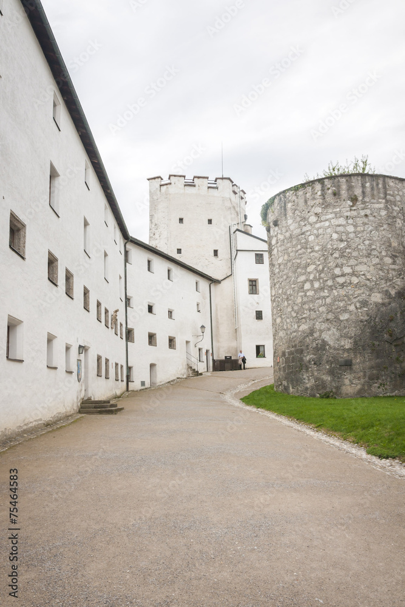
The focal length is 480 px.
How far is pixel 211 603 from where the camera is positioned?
10.6ft

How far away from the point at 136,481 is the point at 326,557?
299 cm

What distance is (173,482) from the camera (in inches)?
242

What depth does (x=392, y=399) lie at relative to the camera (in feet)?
44.4

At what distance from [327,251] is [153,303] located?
1913 cm

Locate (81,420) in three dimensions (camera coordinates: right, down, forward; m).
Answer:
(-3.42, 3.32, 13.60)

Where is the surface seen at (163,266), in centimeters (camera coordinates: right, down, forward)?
(-283, -268, 3503)

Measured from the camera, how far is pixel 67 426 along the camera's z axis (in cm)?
1221

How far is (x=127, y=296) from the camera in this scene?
98.3 ft

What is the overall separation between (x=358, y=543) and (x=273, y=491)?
1690 mm

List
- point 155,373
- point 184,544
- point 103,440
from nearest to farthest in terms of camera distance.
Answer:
point 184,544
point 103,440
point 155,373

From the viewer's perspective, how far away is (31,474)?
6.67 m

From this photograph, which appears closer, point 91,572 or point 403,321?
point 91,572

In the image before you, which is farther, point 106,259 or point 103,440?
point 106,259

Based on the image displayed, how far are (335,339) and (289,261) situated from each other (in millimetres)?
3226

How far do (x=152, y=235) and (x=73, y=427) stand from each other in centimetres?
3785

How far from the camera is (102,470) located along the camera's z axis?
6.89 m

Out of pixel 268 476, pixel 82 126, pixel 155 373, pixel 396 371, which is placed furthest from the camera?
pixel 155 373

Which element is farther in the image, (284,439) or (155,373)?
(155,373)

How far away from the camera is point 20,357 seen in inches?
428

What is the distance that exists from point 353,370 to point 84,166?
12.4 m

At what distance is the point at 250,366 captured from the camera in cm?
4141

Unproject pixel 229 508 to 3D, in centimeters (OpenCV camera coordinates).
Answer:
(29, 220, 516)
